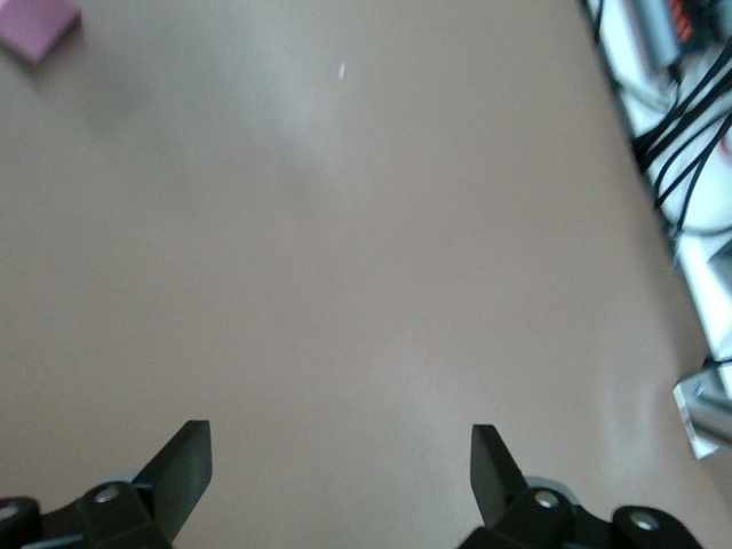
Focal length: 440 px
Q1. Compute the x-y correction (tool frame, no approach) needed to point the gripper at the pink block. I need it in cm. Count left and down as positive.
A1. [26.8, -25.4]

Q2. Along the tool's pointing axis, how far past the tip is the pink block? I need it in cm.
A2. 22.1

